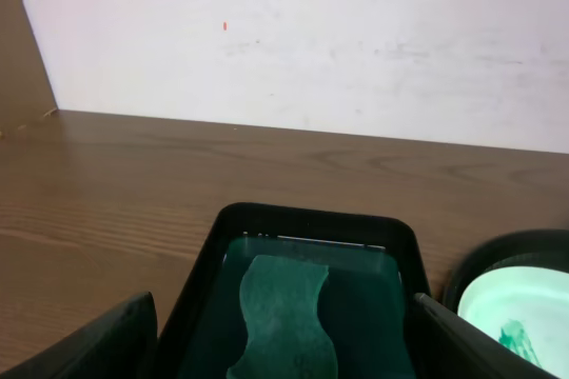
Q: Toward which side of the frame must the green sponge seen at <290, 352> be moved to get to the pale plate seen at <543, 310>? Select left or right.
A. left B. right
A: B.
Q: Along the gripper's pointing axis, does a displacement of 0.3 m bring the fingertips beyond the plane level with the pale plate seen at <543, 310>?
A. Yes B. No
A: A.
